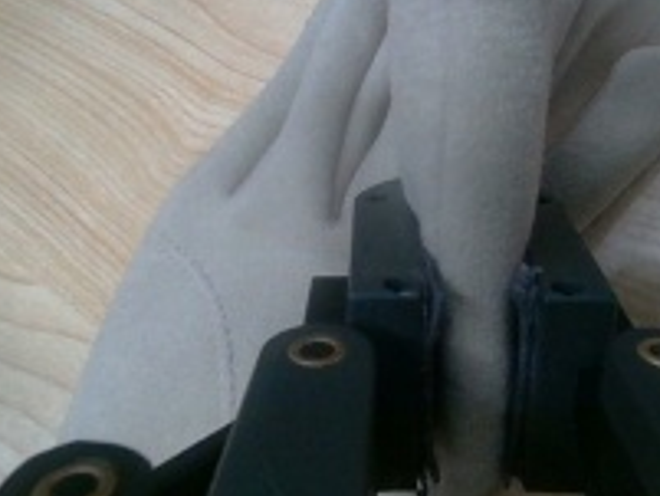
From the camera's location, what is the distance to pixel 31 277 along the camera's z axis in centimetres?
18.4

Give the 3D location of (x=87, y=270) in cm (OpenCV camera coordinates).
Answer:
(-5.9, 0.5, 17.9)

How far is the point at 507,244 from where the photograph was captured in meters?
0.083

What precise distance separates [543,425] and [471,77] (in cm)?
4.0

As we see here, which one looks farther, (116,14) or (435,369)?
(116,14)

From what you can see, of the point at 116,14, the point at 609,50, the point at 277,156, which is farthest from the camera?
the point at 116,14

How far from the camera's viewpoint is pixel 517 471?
86 mm

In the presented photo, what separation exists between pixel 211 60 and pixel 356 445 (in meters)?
0.151

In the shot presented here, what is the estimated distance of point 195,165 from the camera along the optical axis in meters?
0.178

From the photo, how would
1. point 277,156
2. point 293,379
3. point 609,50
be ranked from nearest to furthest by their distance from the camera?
point 293,379 < point 609,50 < point 277,156

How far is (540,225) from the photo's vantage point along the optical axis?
0.299 ft

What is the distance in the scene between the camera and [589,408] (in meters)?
0.076

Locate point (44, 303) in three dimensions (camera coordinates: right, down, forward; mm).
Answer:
(-69, 13, 180)

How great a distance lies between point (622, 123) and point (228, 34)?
11.3 cm

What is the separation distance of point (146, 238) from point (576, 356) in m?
0.121

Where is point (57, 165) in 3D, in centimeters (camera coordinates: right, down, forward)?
(-7.3, -2.2, 19.7)

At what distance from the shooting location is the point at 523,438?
0.082 meters

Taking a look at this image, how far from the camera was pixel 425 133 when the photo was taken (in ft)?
0.281

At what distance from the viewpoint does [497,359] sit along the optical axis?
8.4 cm

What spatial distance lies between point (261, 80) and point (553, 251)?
0.117 metres

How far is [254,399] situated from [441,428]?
3.0 cm

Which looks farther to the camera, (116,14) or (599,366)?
(116,14)

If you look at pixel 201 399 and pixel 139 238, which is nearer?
pixel 201 399
